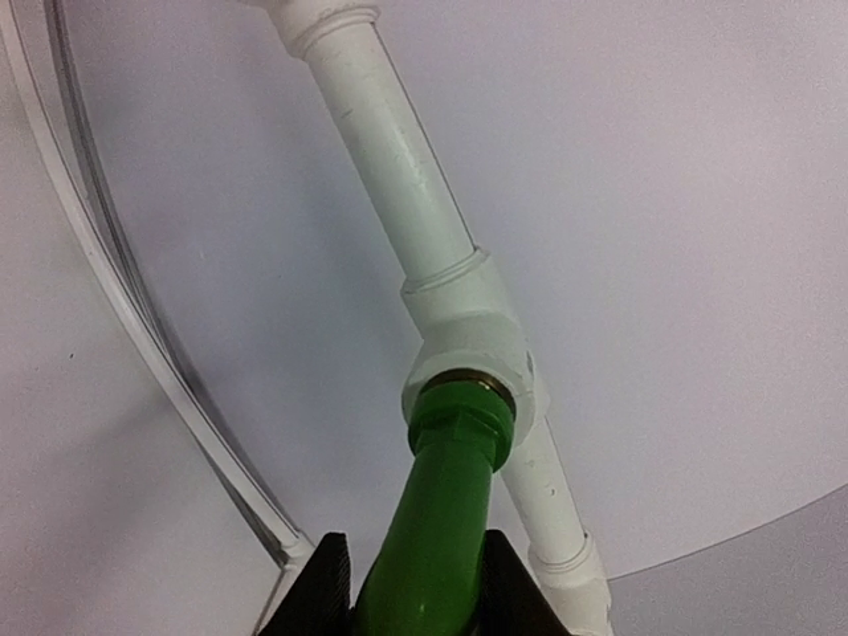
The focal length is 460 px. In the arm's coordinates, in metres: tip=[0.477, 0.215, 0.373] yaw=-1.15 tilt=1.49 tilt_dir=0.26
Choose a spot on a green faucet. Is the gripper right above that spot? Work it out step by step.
Green faucet: at (444, 497)
Where the gripper would land: left of the image
Error right in the image ≈ -0.014 m (as if seen from straight overhead; perspective puts the point's pixel right of the landing spot)
Error up in the image ≈ 0.003 m
Image right, in the arm's axes = (cos(yaw), sin(yaw)) = (cos(-1.15), sin(-1.15)) = (0.408, -0.913)
Image up, in the arm's axes = (-sin(yaw), cos(yaw)) = (0.913, 0.408)
Move = error right × image right + error up × image up = -0.014 × (0.408, -0.913) + 0.003 × (0.913, 0.408) = (-0.003, 0.014) m
Goal = tip + move = (0.477, 0.215) + (-0.003, 0.014) = (0.474, 0.229) m
Distance to move = √((-0.003)² + 0.014²) = 0.014 m
Lined up (within 0.02 m)? 0.014 < 0.02, so yes
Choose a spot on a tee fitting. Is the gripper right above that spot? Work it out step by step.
Tee fitting: at (471, 325)
Where the gripper would land: left of the image
Error right in the image ≈ -0.007 m (as if seen from straight overhead; perspective puts the point's pixel right of the landing spot)
Error up in the image ≈ 0.062 m
Image right, in the arm's axes = (cos(yaw), sin(yaw)) = (cos(-1.15), sin(-1.15)) = (0.408, -0.913)
Image up, in the arm's axes = (-sin(yaw), cos(yaw)) = (0.913, 0.408)
Move = error right × image right + error up × image up = -0.007 × (0.408, -0.913) + 0.062 × (0.913, 0.408) = (0.054, 0.032) m
Goal = tip + move = (0.477, 0.215) + (0.054, 0.032) = (0.531, 0.247) m
Distance to move = √(0.054² + 0.032²) = 0.063 m
Lined up (within 0.02 m)? 0.063 ≥ 0.02, so no
